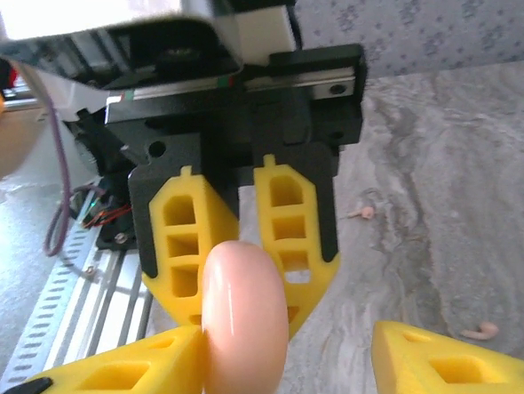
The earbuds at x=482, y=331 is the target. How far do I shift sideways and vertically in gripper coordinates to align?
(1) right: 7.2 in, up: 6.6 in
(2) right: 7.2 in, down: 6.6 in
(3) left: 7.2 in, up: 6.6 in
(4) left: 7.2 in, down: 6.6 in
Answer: 2
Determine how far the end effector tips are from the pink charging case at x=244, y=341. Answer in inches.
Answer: 0.6 in
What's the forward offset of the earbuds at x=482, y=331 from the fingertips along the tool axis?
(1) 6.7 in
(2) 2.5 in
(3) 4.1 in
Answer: 1
